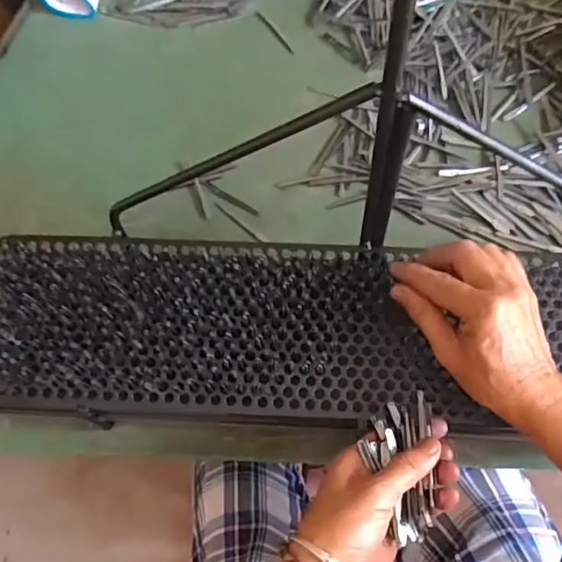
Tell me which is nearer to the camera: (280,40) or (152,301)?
(152,301)

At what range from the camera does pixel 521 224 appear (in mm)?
517

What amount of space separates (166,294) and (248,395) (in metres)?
0.103

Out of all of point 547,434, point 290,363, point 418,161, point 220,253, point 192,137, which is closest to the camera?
point 547,434

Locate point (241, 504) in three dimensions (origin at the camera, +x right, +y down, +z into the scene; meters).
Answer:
(-0.037, 0.218, 0.501)

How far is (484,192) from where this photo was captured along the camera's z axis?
0.528 m

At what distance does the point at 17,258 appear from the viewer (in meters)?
0.462

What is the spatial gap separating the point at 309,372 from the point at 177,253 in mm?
145

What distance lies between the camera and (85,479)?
3.428 feet

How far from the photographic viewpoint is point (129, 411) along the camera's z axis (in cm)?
40.9

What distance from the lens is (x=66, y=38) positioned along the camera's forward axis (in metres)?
0.660

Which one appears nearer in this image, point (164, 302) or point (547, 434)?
point (547, 434)

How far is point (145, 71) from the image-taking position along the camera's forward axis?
639mm

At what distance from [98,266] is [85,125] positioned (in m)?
0.227

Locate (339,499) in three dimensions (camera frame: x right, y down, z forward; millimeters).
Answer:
(36, 133, 310)

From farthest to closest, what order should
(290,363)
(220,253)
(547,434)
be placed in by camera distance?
(220,253), (290,363), (547,434)

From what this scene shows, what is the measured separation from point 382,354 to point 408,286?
0.201 feet

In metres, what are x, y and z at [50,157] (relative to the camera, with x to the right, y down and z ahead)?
(-0.231, -0.118, 0.597)

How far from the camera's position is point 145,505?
3.315 feet

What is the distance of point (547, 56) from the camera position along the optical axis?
0.588m

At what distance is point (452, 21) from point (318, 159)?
220mm

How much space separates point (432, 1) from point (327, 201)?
265 millimetres

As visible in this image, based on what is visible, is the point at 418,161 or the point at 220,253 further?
the point at 418,161
